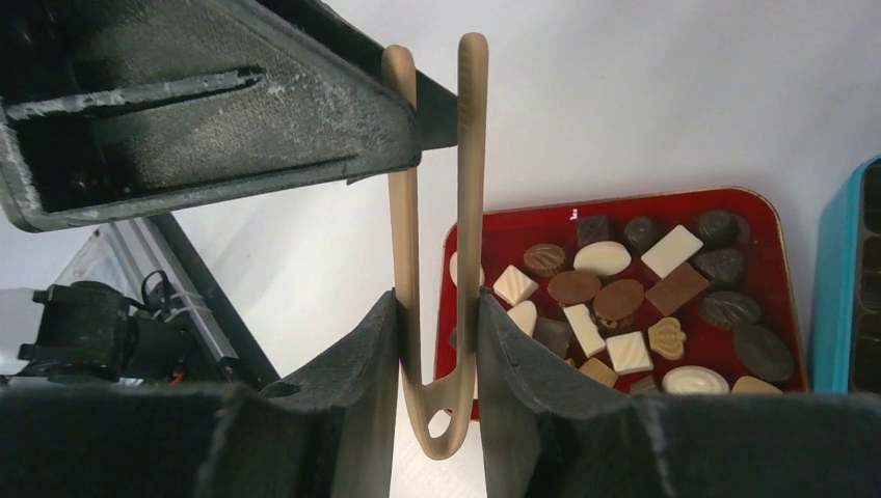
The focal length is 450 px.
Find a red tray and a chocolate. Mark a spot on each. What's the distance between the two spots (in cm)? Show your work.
Red tray: at (772, 213), depth: about 29.1 cm
Chocolate: at (612, 301), depth: about 31.8 cm
Gap across the image: about 11.4 cm
Depth gap = 31.8 - 29.1 = 2.7 cm
Distance = sqrt(gap across the image^2 + depth gap^2) = sqrt(11.4^2 + 2.7^2) = 11.7 cm
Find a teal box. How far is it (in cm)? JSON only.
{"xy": [832, 280], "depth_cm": 25.4}
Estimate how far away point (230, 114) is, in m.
0.095
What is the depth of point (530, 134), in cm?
41.1
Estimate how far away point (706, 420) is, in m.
0.032
